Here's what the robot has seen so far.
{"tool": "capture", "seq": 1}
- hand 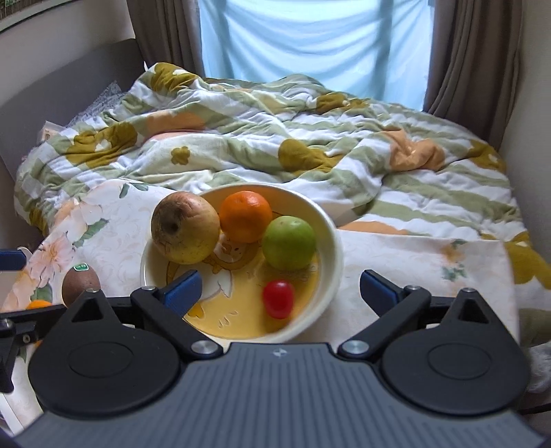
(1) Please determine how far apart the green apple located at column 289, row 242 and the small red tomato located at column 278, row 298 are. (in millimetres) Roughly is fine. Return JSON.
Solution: {"value_mm": 52}
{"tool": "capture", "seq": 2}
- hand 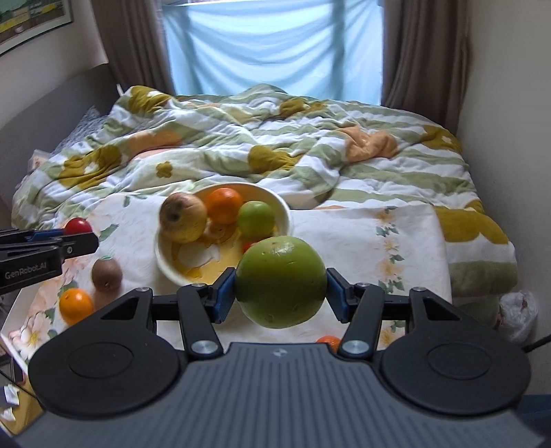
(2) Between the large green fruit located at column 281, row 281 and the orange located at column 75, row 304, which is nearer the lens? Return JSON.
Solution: {"value": "large green fruit"}
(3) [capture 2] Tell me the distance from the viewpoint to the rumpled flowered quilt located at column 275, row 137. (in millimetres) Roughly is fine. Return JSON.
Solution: {"value_mm": 942}
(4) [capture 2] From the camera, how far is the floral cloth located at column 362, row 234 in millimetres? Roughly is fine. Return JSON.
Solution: {"value_mm": 360}
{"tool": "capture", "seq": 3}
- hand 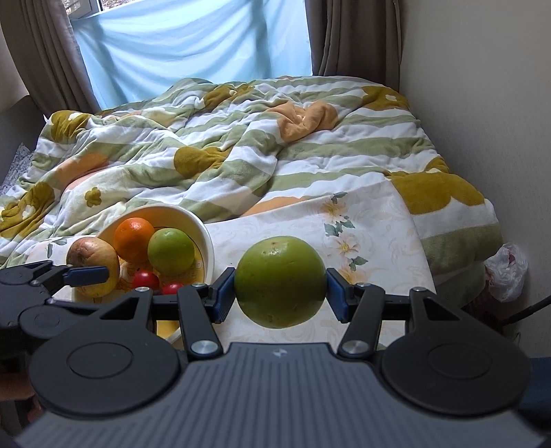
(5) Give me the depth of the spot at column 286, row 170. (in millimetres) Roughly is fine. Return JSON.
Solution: {"value_mm": 666}
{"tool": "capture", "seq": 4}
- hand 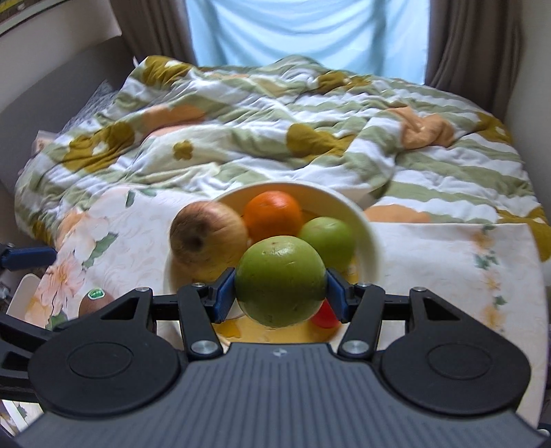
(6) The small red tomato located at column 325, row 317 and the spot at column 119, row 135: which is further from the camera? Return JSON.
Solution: {"value": "spot at column 119, row 135"}
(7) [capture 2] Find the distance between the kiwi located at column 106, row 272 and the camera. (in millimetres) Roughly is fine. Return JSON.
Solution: {"value_mm": 293}
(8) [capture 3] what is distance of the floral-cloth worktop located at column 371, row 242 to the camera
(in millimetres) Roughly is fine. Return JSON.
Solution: {"value_mm": 277}
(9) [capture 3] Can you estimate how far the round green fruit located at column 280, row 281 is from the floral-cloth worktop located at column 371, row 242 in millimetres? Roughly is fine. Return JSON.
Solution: {"value_mm": 195}
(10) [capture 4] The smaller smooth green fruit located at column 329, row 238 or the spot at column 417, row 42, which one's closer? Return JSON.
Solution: {"value": "smaller smooth green fruit located at column 329, row 238"}
